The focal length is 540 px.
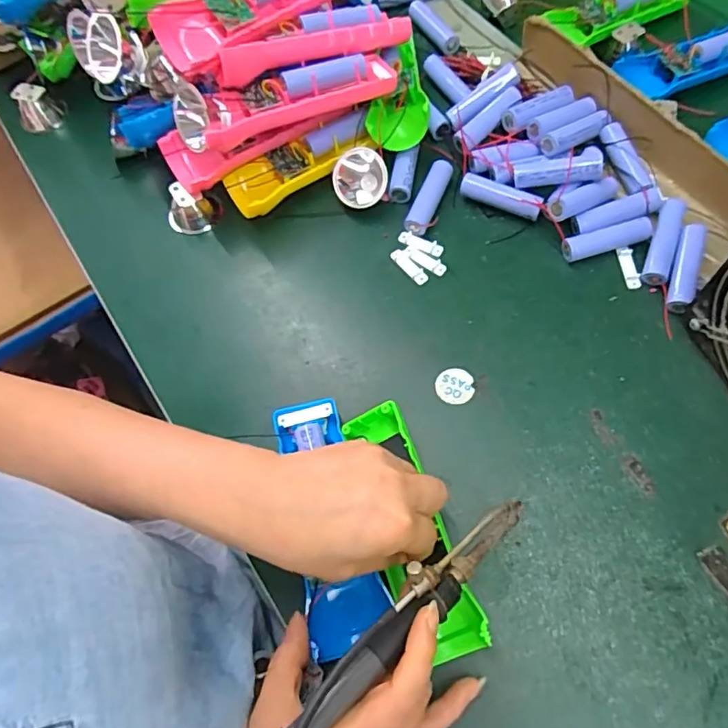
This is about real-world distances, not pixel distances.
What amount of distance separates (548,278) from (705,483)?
0.594 ft

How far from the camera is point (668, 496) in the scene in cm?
32.3

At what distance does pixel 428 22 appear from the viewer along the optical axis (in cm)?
52.3

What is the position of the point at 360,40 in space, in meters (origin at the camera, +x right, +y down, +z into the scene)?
(0.000, -0.249, 0.430)

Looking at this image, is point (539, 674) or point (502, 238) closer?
point (539, 674)

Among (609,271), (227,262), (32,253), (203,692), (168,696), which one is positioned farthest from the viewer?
(32,253)

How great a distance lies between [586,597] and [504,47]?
49.6cm

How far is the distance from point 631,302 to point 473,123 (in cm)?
19.1

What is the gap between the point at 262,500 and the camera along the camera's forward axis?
0.257m

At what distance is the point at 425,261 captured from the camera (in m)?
0.422

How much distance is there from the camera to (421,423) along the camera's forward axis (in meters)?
0.372

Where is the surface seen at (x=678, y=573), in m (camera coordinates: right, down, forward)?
(0.191, 0.127, 0.304)

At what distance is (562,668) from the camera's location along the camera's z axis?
29.3 centimetres

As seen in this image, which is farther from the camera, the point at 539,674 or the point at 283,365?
the point at 283,365

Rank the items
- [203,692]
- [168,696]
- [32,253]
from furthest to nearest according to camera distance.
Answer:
[32,253] → [203,692] → [168,696]

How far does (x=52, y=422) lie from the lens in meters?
0.302

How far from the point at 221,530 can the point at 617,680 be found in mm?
236

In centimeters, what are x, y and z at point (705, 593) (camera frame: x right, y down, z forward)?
(20.4, 13.7, 29.7)

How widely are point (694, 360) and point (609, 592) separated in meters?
0.173

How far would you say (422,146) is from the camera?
45.9cm

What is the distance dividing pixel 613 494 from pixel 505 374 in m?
0.106

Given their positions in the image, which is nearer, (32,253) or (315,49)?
(315,49)

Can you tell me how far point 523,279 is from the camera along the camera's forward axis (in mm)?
407
